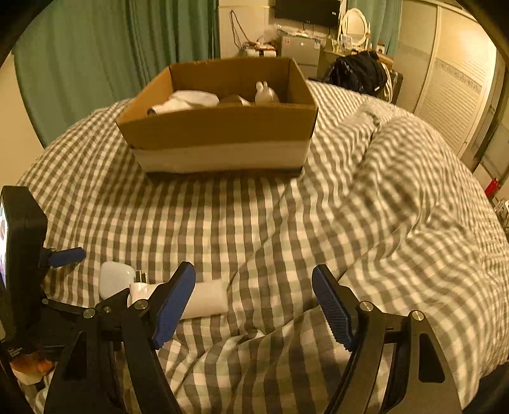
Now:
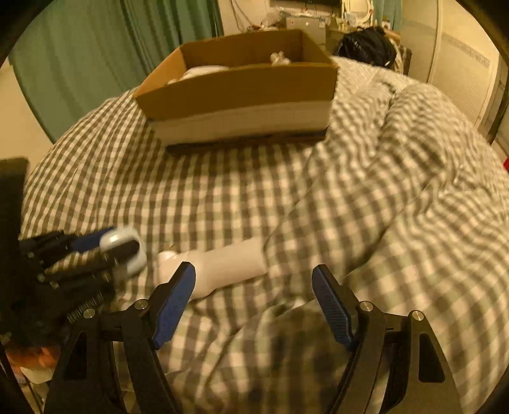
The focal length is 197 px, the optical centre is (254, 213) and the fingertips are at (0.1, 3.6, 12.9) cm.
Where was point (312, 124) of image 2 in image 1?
[288, 163]
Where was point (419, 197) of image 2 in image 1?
[384, 242]
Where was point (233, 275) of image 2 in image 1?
[198, 308]
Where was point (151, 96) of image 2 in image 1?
[133, 125]
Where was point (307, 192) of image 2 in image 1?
[275, 231]
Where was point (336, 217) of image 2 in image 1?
[299, 259]
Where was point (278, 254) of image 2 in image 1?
[242, 291]
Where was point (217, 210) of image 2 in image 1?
[189, 243]
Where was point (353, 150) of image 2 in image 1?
[326, 190]
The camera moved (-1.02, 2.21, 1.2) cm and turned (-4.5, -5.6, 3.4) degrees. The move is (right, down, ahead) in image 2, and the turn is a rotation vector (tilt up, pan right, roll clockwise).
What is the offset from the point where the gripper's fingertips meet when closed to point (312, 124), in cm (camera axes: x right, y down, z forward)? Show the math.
In image 1: (288, 163)
Lens distortion: too large to triangulate
Depth by eye ~ 20.2 cm
Right of the camera ~ 6.6 cm
Down from the camera ~ -10.1 cm
From the fingertips = (right, down, depth) - fingertips = (6.6, -10.1, 20.2) - (0.1, 3.6, 12.9) = (6.5, -13.7, 7.3) cm
Between the fingers? no
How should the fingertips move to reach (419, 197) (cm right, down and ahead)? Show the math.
In image 1: (384, 242)
Lens distortion: too large to triangulate
Depth by eye ~ 13.1 cm
Right of the camera ~ 15.0 cm
Down from the camera ~ -1.5 cm
From the fingertips = (right, down, depth) - fingertips = (15.0, -1.5, 13.1) - (0.1, 3.6, 12.9) = (14.9, -5.1, 0.2) cm
Between the fingers? no
